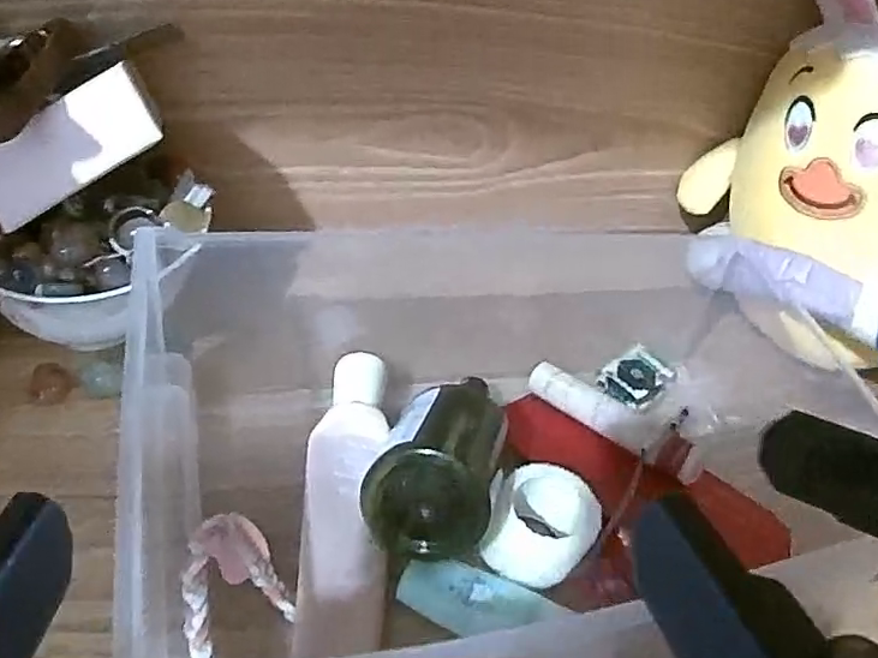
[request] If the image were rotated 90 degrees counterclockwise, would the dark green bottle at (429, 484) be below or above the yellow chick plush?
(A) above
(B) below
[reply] (B)
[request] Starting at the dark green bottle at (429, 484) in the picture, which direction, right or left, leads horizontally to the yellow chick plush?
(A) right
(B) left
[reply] (A)
